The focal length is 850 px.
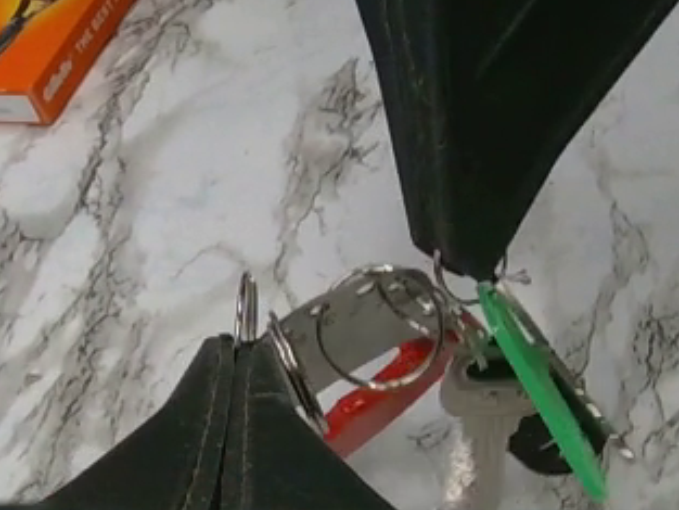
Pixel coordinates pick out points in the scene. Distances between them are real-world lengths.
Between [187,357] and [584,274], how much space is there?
0.143m

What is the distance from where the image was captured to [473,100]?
15.2cm

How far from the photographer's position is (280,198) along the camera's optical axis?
0.352 metres

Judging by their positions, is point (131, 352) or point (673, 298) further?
point (131, 352)

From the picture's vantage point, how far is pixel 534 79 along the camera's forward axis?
15.8 cm

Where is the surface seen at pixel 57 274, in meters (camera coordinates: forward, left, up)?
(0.347, 0.118, -0.008)

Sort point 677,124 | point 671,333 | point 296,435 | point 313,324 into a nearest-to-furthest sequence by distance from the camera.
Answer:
1. point 296,435
2. point 313,324
3. point 671,333
4. point 677,124

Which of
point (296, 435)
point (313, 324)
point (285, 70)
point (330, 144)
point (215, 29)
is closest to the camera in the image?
point (296, 435)

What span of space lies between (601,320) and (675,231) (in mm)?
47

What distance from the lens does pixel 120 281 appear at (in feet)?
1.110

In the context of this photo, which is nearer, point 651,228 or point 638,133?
point 651,228

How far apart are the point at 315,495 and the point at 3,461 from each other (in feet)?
0.801

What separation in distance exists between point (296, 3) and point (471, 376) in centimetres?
32.3

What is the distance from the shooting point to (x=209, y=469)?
0.089 metres

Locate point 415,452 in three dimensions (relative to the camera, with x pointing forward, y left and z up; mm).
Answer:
(267, -23, -61)

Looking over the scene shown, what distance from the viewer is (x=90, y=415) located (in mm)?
297

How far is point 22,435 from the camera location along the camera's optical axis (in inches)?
11.70

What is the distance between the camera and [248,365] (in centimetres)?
12.9

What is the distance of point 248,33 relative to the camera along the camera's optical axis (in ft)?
1.434

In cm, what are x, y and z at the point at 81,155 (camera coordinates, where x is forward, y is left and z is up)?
(39.7, 12.3, 4.8)

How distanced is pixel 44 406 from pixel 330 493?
0.816ft

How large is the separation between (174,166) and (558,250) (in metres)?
0.172

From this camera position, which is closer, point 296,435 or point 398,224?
point 296,435
